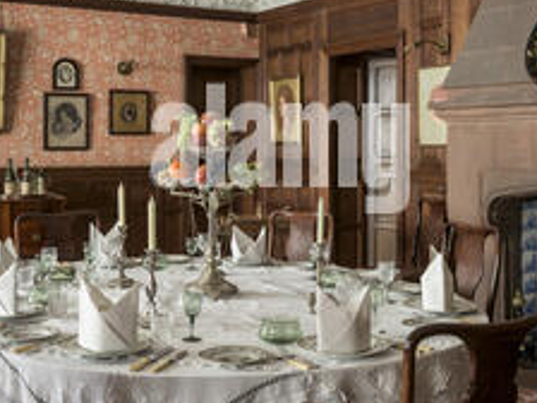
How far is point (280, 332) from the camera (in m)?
2.602
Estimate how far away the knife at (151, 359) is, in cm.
239.5
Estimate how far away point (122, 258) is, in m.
3.464
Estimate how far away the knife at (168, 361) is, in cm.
234.2
